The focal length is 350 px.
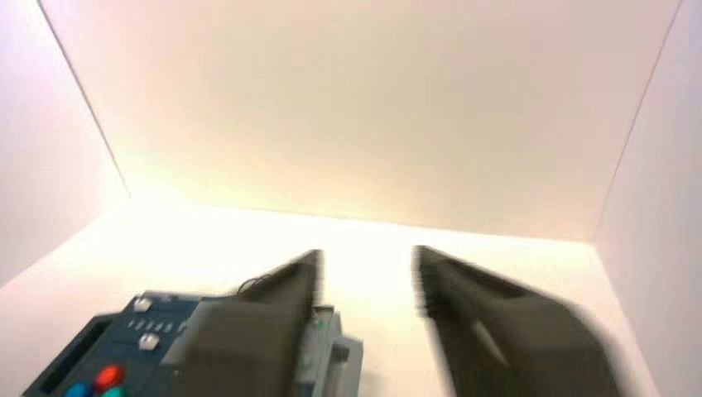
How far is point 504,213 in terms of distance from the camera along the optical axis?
67.1cm

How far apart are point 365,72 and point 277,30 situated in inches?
6.61

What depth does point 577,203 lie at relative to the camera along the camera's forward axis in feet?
2.033

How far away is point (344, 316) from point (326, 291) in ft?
0.210

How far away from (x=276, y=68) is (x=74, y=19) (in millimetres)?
441

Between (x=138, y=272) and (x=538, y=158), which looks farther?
(x=138, y=272)

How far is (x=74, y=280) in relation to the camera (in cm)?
68.7

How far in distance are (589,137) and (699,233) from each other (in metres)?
0.215

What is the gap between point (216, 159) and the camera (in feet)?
2.611

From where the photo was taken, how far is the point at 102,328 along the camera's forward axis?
479 mm

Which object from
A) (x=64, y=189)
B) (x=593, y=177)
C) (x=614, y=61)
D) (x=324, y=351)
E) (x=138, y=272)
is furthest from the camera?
(x=64, y=189)

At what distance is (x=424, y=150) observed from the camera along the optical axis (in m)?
0.647

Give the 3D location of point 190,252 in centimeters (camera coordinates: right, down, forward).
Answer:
(-32.7, 11.0, 72.9)

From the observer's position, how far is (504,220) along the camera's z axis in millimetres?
678

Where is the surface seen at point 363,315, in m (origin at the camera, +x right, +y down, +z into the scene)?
(0.023, 0.185, 0.561)

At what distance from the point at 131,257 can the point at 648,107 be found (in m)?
0.948

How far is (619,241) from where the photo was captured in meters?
0.556

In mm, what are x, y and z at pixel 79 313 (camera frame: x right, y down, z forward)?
(-471, 201, 611)

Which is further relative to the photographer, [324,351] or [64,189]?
[64,189]

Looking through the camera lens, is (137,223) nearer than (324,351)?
No

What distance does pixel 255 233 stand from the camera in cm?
77.0

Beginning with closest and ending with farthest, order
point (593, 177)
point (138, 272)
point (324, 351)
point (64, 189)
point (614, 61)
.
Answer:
point (324, 351)
point (614, 61)
point (593, 177)
point (138, 272)
point (64, 189)

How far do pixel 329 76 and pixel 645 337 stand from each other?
61.1 cm
